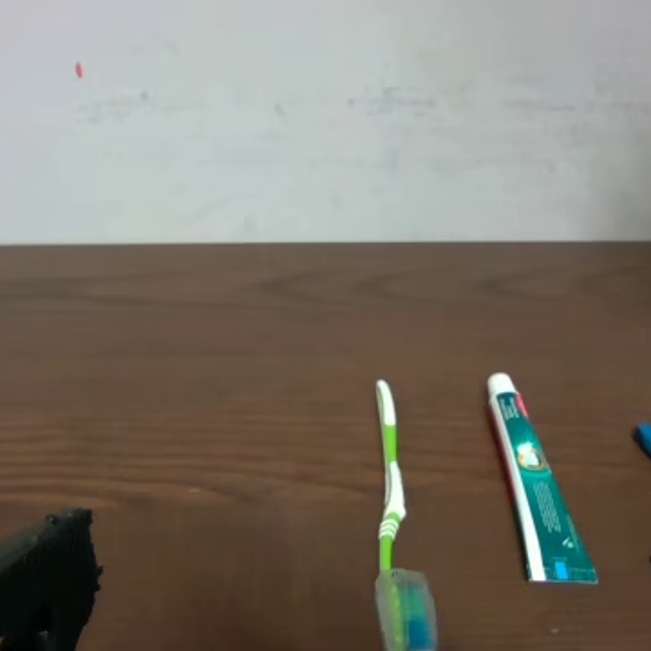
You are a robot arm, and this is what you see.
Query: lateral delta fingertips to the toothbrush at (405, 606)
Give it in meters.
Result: 0.019 metres to the right
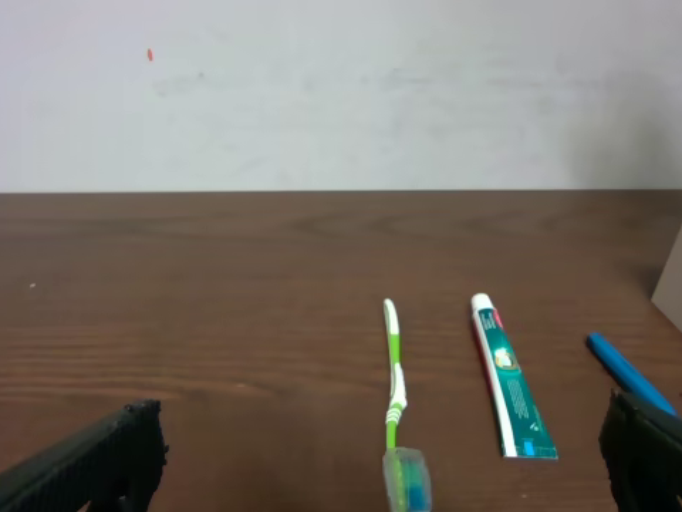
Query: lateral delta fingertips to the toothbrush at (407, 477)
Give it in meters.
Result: 0.019 metres to the right
